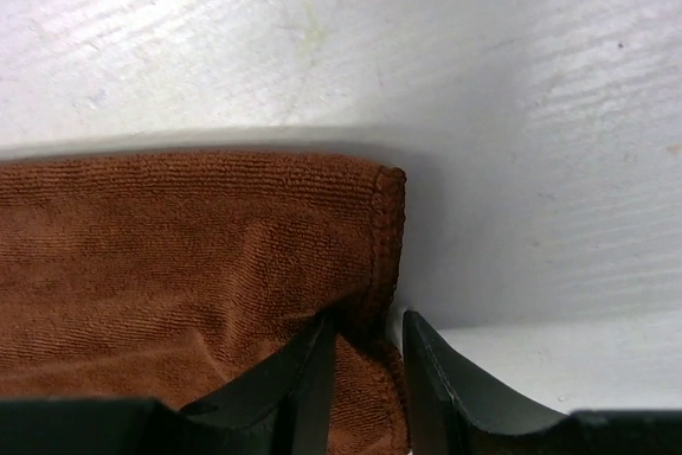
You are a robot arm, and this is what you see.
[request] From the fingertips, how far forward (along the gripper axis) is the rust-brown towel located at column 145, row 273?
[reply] 1.1 cm.
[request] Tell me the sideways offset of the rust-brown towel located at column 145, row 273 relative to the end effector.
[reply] 7.1 cm to the left.
